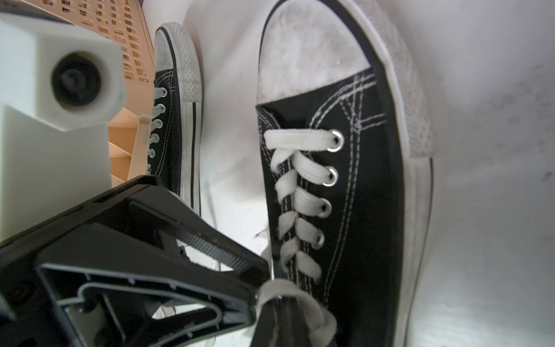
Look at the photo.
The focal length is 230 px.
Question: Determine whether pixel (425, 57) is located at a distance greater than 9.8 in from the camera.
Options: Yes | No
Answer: No

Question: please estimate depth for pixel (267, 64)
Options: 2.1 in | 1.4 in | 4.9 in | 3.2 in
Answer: 4.9 in

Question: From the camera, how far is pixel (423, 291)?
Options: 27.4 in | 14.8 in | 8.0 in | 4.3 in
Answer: 4.3 in

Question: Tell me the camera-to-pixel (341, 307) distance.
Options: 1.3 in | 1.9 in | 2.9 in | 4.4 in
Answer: 4.4 in

